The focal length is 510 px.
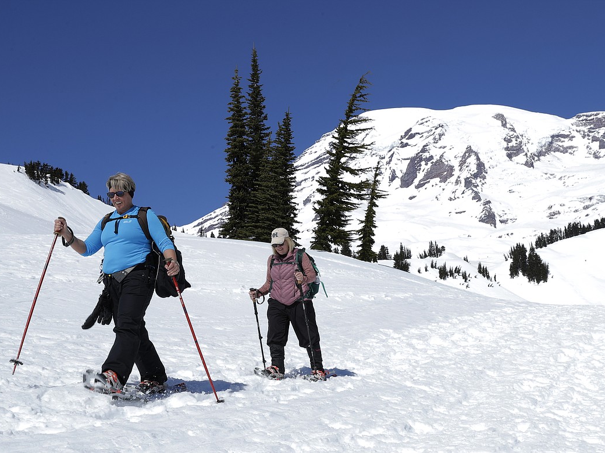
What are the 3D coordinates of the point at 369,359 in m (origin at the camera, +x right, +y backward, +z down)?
(1.22, -9.15, 2.41)

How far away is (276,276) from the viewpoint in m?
7.42

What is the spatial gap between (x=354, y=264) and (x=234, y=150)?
16099 mm

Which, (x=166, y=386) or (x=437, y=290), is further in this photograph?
(x=437, y=290)

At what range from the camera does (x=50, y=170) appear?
191 feet

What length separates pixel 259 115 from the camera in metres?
41.0

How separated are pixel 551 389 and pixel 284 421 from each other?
4.19m

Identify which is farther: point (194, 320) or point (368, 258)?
point (368, 258)

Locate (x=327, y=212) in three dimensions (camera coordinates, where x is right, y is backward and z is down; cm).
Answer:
(181, -3700, -100)

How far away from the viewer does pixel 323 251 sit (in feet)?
116

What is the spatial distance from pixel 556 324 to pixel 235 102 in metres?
32.0

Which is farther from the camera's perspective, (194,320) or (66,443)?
(194,320)

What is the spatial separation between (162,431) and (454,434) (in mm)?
2813

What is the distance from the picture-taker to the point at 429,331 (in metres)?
12.2

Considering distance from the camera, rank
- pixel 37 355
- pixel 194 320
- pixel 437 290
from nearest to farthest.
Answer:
pixel 37 355, pixel 194 320, pixel 437 290

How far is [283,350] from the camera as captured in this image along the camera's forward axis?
23.8 feet

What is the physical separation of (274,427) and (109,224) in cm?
266

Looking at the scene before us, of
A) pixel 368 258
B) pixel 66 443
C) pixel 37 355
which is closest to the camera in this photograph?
pixel 66 443

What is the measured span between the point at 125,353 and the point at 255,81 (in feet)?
127

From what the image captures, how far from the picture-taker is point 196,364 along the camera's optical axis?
7577 mm

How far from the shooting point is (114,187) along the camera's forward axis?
5288 millimetres

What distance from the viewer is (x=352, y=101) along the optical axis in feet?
123

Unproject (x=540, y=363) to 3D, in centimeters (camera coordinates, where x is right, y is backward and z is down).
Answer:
(410, -863, 237)
